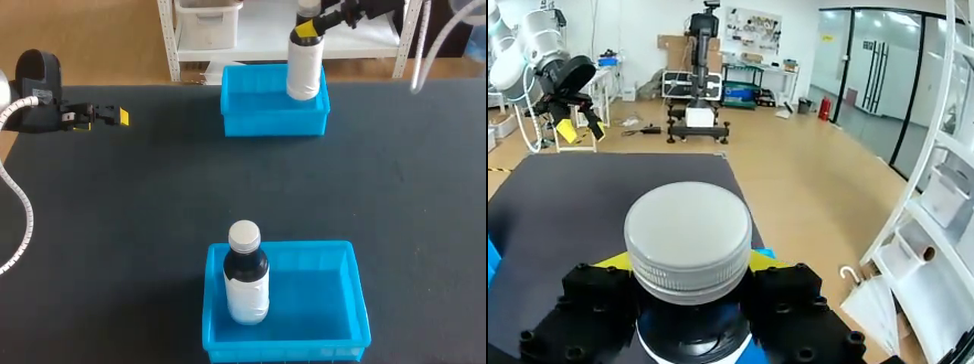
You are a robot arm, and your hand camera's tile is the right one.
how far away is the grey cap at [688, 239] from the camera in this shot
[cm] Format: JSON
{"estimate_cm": 6.2}
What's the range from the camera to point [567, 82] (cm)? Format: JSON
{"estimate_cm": 32.0}
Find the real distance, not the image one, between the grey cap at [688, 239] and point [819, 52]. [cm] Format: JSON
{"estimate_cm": 523.1}
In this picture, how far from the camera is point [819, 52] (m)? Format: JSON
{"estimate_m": 4.111}
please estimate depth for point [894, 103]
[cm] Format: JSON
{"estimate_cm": 276.1}
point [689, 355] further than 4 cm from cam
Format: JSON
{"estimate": true}
